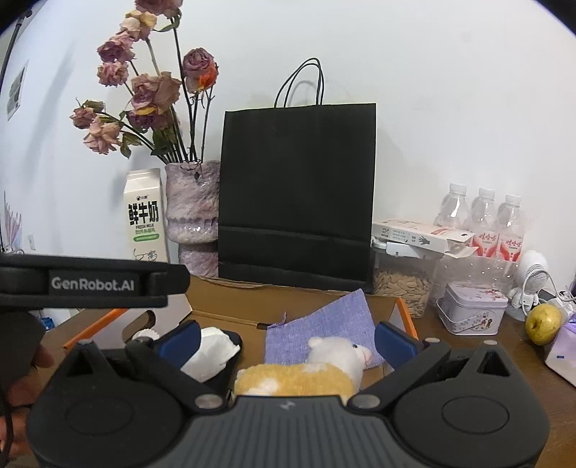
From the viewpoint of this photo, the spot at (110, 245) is 70.8 centimetres away.
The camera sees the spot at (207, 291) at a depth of 38.4 centimetres.
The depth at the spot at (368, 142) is 32.6 centimetres.
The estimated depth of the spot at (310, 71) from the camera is 41.8 centimetres.
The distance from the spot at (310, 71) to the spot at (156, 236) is 43.2 centimetres.
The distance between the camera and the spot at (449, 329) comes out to 35.3 centimetres.
